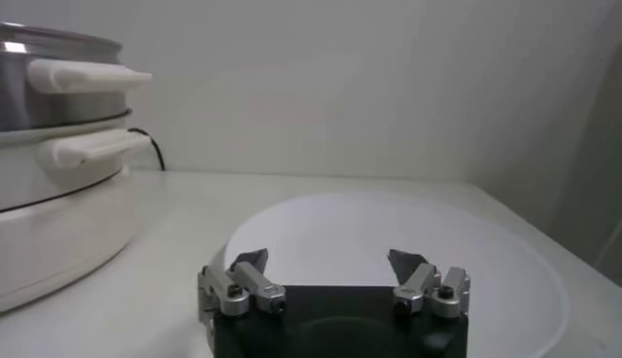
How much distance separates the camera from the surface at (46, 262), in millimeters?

266 mm

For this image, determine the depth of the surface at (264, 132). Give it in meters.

0.622 m

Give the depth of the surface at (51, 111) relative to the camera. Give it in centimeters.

25.2 cm

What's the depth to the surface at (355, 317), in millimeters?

135 mm

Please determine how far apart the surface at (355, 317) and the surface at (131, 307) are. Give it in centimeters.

23.2 cm

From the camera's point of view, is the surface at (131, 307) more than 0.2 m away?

Yes

